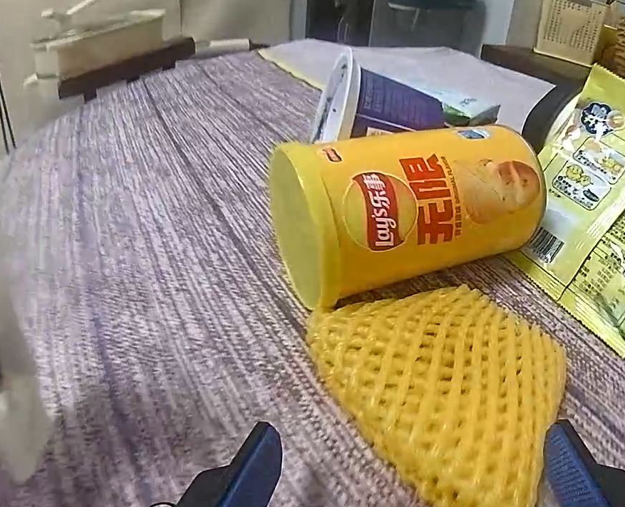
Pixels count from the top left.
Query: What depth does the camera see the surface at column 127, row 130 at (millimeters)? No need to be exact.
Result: 382mm.
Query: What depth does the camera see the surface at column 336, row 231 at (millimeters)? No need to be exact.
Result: 152mm.
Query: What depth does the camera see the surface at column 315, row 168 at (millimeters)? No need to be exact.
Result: 156mm.
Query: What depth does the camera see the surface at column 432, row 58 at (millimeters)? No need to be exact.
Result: 520mm.
